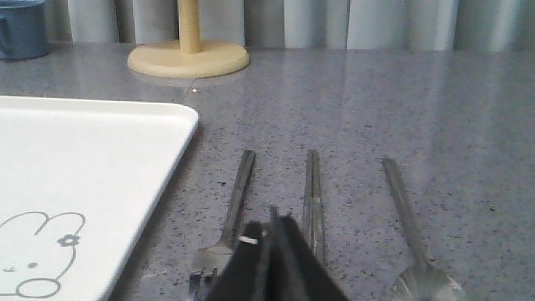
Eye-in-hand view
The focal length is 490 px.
If the picture loses rows of pixels from its bottom, does the spoon at 420,280 outlast the steel fork at 226,226?
A. yes B. no
Answer: B. no
If the image were flipped left-to-right, on which side of the steel fork at 226,226 would the spoon at 420,280 be, left or right?
A. left B. right
Answer: A. left
To make the spoon at 420,280 bump the steel fork at 226,226 by a sideways shove, should the shove go leftward or rightward, as the camera sees it?
A. rightward B. leftward
Answer: B. leftward
